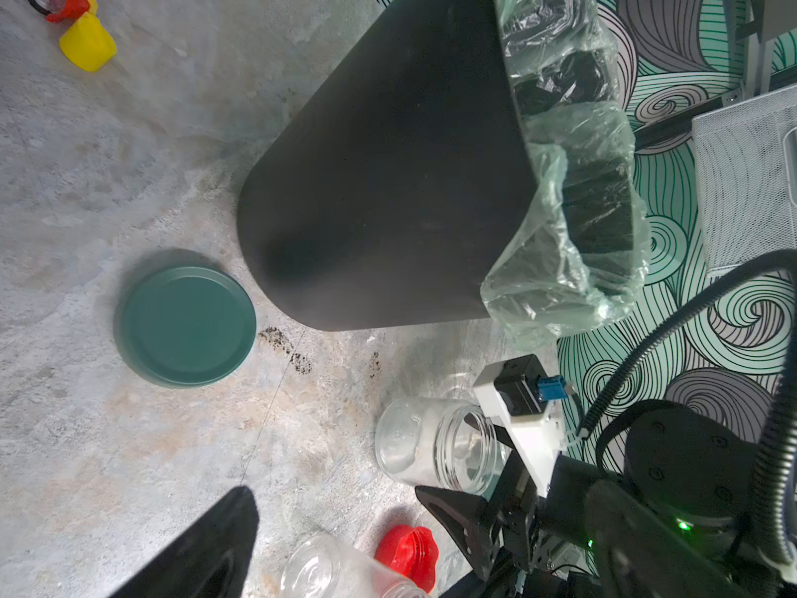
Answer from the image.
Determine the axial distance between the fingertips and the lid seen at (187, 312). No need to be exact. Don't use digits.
One hundred forty-eight millimetres.
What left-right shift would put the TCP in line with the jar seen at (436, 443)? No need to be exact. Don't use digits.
Right by thirteen millimetres.
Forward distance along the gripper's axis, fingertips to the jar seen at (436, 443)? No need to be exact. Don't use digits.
One hundred fifty-four millimetres.
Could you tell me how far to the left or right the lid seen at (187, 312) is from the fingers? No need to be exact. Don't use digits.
Left by one hundred sixty-seven millimetres.
